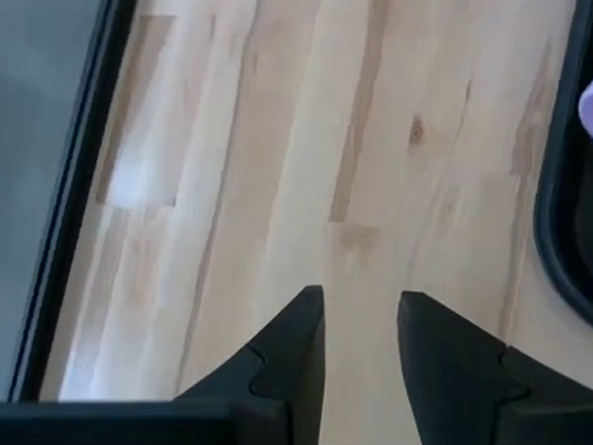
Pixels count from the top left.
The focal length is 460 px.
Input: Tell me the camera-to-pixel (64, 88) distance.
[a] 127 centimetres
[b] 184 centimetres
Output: [b]
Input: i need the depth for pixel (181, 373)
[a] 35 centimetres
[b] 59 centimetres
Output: [a]
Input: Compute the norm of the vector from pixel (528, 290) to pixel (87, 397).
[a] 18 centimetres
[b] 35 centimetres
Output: [b]
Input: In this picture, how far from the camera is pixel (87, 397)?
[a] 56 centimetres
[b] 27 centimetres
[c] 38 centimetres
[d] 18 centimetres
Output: [c]
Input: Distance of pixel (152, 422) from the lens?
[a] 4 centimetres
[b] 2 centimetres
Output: [a]
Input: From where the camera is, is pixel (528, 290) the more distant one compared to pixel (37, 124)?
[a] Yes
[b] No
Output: [b]
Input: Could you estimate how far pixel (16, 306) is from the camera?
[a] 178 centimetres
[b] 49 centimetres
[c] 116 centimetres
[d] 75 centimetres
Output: [a]
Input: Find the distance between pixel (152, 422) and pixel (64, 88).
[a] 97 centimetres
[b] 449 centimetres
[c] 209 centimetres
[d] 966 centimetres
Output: [c]
